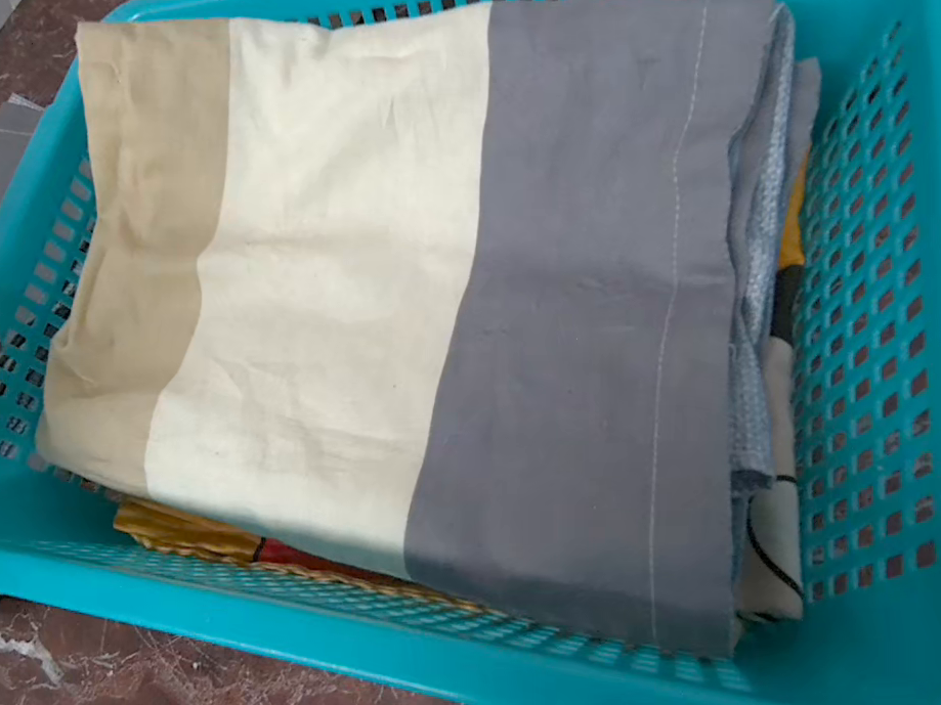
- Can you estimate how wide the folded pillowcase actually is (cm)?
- About 28.0 cm, judging by the image.
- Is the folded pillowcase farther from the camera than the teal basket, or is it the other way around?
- That's the folded pillowcase.
